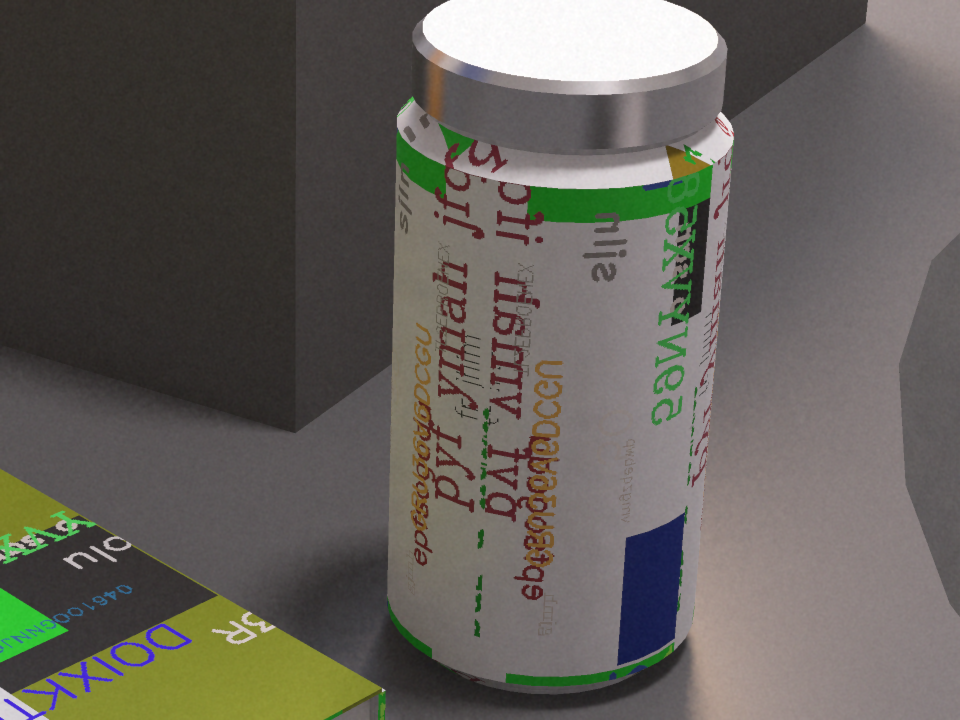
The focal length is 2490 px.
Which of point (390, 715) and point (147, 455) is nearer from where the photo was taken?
point (390, 715)

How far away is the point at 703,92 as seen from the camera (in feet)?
1.584

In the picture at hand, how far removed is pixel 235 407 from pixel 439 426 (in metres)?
0.145

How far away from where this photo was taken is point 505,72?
0.473m

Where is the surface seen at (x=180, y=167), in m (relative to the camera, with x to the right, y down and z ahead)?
(-0.075, -0.048, 0.621)

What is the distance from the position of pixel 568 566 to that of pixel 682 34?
0.363 feet

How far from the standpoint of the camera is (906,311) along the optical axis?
0.715 meters

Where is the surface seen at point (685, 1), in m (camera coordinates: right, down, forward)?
(0.065, -0.114, 0.792)

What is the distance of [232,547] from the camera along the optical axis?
0.583 metres

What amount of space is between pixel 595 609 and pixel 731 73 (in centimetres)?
36.2

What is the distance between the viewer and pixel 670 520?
1.703ft

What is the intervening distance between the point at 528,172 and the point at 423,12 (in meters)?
0.175

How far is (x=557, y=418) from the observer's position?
496 mm

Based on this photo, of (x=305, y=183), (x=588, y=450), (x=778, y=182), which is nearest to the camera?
(x=588, y=450)

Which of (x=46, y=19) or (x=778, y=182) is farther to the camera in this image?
(x=778, y=182)

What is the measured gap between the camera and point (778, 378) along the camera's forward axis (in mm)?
673

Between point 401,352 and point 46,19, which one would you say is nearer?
point 401,352

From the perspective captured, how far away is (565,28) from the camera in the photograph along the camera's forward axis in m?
0.498

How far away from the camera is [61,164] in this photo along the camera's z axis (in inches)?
25.21

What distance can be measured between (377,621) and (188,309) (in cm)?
12.0

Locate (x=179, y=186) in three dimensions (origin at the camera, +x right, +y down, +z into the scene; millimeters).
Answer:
(-75, -43, 624)

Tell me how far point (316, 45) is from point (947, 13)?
433mm

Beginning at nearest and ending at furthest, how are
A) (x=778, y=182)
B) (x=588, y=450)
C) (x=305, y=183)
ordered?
(x=588, y=450) < (x=305, y=183) < (x=778, y=182)
